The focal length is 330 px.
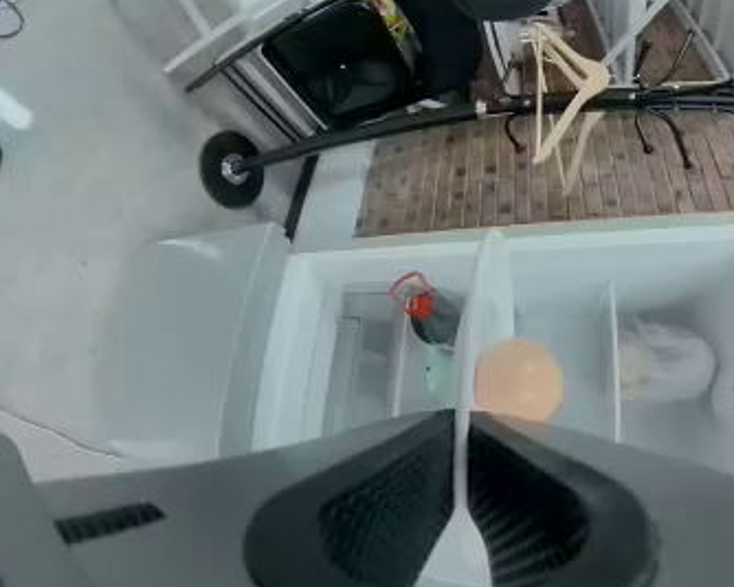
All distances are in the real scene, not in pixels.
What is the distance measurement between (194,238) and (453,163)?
968 mm

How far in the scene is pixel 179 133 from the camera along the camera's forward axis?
1086 mm

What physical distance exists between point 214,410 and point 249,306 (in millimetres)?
171

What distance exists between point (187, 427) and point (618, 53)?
1.52 metres

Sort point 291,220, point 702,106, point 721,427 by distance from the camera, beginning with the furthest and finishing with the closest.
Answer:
point 291,220 → point 702,106 → point 721,427

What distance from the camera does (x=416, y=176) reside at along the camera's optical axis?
51.97 inches

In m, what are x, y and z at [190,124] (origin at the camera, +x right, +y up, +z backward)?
(-0.667, 0.575, -1.115)

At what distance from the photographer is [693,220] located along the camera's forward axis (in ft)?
0.92

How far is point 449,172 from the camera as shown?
1.24 meters

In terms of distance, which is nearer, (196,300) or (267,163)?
(196,300)

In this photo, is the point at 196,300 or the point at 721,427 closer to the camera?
the point at 721,427

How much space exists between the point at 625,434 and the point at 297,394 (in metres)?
0.68

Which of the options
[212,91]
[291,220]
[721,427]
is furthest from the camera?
[291,220]

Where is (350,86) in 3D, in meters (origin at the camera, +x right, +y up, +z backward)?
(-0.095, 0.729, -1.089)

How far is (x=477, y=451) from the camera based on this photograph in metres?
0.10

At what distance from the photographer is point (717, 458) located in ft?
1.13

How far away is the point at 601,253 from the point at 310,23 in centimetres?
103.0

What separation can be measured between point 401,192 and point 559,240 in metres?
1.02

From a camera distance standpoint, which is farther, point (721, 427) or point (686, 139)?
point (686, 139)

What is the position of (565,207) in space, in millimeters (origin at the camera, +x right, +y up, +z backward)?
(641, 280, -928)

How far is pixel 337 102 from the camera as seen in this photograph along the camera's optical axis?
1165mm

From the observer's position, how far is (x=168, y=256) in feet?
2.56

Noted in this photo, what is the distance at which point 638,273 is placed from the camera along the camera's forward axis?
1.300 ft
